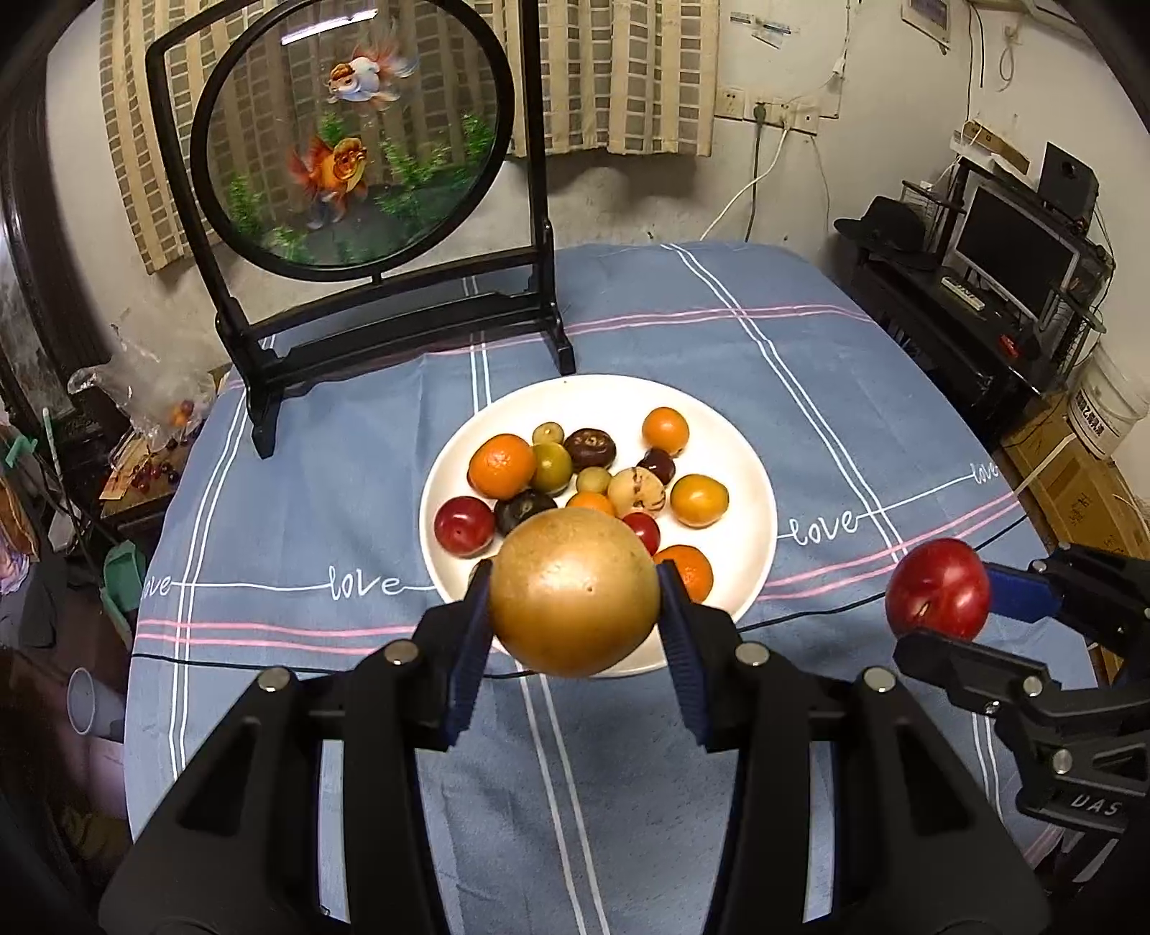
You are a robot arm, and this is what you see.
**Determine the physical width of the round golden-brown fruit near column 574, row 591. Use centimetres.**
about 4.3 centimetres

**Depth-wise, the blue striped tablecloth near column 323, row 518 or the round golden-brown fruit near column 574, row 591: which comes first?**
the round golden-brown fruit

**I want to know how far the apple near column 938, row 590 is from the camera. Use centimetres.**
about 9.3 centimetres

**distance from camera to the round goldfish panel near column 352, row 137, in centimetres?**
about 27.0 centimetres

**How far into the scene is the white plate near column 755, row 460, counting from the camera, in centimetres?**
about 32.1 centimetres

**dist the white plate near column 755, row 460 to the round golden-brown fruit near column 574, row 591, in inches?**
about 10.4 inches

